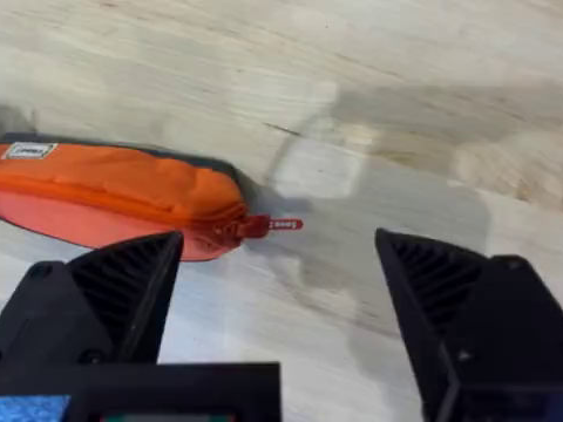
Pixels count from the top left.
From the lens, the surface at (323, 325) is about 35.9 centimetres away.
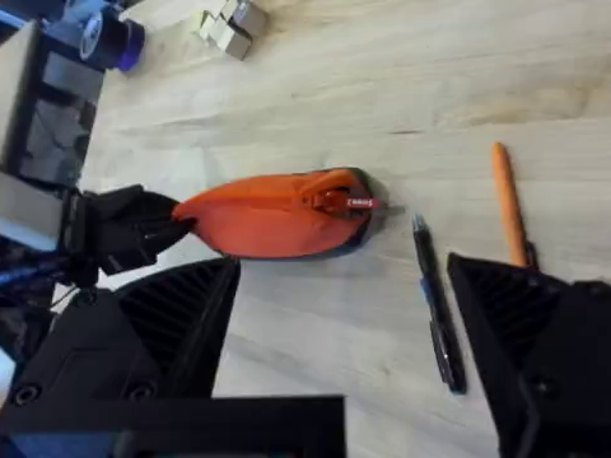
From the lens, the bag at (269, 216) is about 42.2 centimetres away.
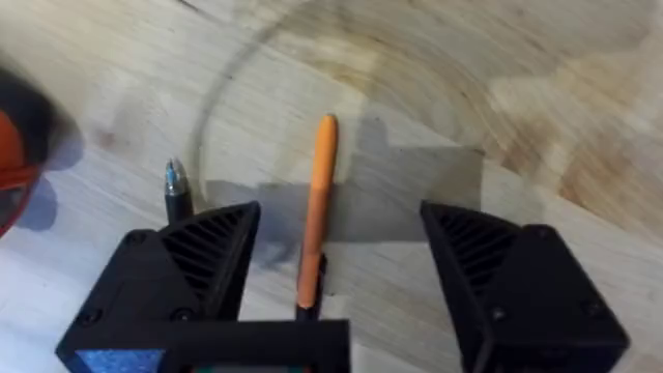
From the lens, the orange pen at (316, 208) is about 20.3 centimetres away.
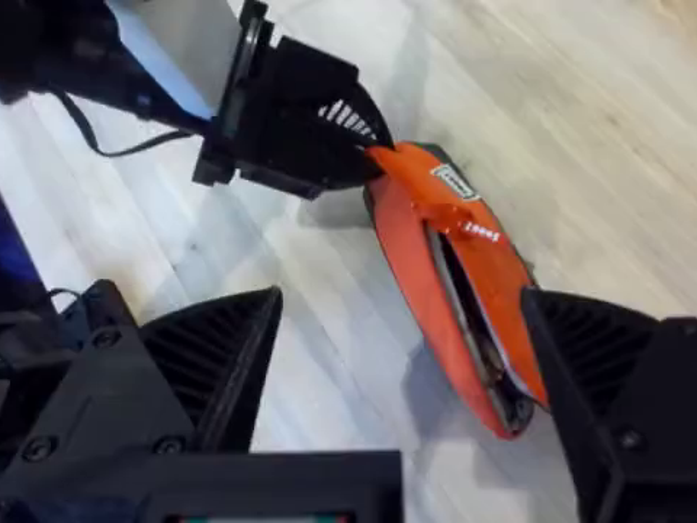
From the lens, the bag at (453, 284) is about 34.2 centimetres away.
